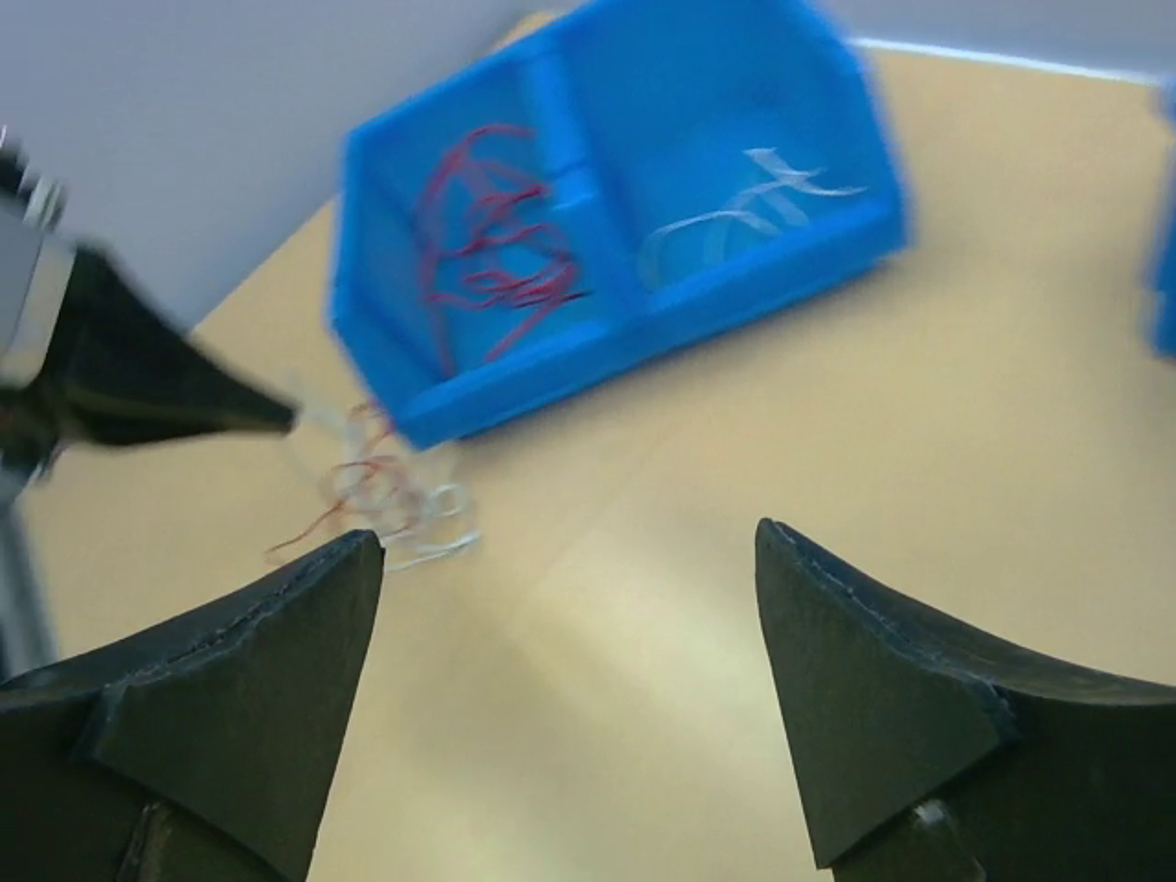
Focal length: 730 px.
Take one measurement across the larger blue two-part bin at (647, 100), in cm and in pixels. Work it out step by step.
Physical size ≈ 29.7 cm
Opposite edges: (332, 299), (870, 81)
Size in the image = √((870 − 332)² + (299 − 81)²) = 580 px
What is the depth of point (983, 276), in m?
0.377
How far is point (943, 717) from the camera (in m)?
0.069
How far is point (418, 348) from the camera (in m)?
0.469
